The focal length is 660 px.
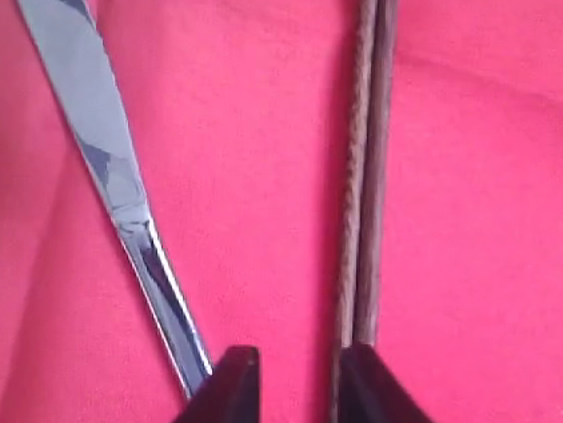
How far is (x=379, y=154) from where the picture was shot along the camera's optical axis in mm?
179

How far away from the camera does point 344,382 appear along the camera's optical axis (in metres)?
0.104

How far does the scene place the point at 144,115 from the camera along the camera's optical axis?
181mm

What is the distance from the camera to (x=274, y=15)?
177 millimetres

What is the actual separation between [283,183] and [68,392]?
0.086 meters

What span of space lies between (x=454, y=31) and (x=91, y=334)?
5.15 inches

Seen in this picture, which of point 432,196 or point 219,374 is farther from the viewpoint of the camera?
point 432,196

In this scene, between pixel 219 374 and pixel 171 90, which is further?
pixel 171 90

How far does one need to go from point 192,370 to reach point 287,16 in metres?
0.102

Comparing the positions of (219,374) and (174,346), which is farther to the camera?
(174,346)

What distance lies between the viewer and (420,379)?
187mm

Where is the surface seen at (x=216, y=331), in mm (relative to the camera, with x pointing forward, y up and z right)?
(187, -34, -18)

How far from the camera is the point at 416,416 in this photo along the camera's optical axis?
9.1 cm

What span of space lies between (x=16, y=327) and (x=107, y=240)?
3.6cm

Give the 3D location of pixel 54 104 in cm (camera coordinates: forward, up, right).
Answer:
(18.2, 2.9, -6.2)

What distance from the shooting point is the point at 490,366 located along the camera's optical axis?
0.187m

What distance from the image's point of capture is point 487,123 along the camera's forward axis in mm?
178

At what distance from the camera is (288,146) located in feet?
0.594

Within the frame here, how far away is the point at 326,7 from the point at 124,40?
0.055 meters

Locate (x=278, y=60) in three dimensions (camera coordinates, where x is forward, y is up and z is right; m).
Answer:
(0.178, 0.041, -0.001)

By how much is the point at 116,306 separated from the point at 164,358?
0.020 metres
